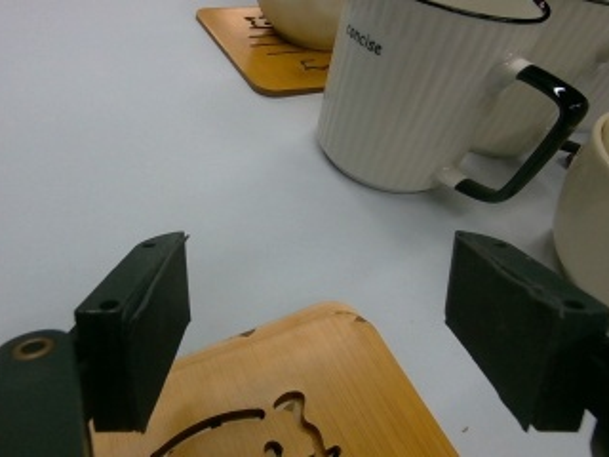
How far into the scene is the wooden coaster located at [292, 400], counting from the camera?
around 5.4 in
Is the surface at [124, 65] more remote from the camera than the surface at [351, 80]?
yes
How much distance separates the camera from the surface at [457, 200]?
around 9.4 in
Depth estimate for the surface at [335, 75], please.
around 8.2 in
Am I right that the surface at [535, 111] is closer to the camera than the surface at [410, 370], or not?
no
what's the real distance the surface at [535, 111] to the wooden coaster located at [292, 400]
around 8.4 in
Looking at this photo, what's the depth of the surface at [604, 431]?
around 2.6 in
What's the spatial distance between the surface at [457, 200] and the surface at [604, 431]?
around 7.3 in
